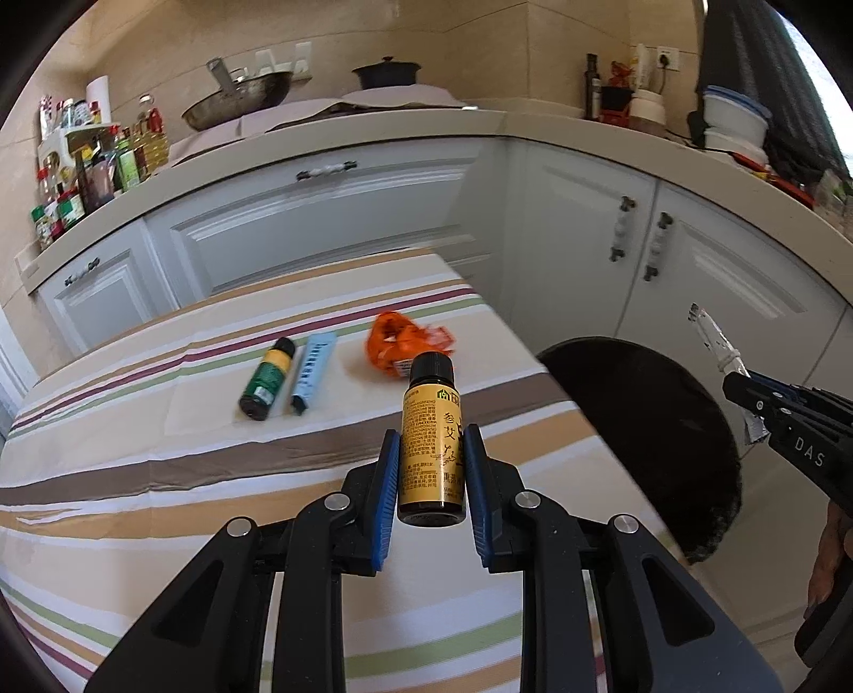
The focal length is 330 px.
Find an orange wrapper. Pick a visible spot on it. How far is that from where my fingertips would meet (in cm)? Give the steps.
Where the fingertips would meet: at (430, 443), depth ≈ 13.1 cm
Orange wrapper: at (397, 344), depth ≈ 21.1 cm
Forward = object depth - fingertip depth = 21.1 - 13.1 = 8.0 cm
Right of the fingertips ≈ -2.1 cm
Down from the fingertips ≈ -4.3 cm
Straight-line distance = √(forward² + right² + down²) = √(8.0² + (-2.1)² + (-4.3)²) = 9.3 cm
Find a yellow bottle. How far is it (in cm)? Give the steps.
Pixel: (429, 443)
Edge pixels: (400, 439), (462, 439)
Apparent span = 462 - 400 = 62 px
Physical span ≈ 2.2 cm
Distance from the camera = focal length · physical span / apparent span = 330 · 2.2 / 62 = 11.7 cm
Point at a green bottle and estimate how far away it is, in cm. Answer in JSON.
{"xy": [267, 380], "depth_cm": 20.6}
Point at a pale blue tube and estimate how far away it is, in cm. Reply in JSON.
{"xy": [313, 372], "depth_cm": 22.0}
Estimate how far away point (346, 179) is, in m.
0.568
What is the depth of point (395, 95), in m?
0.556
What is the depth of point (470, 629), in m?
0.109
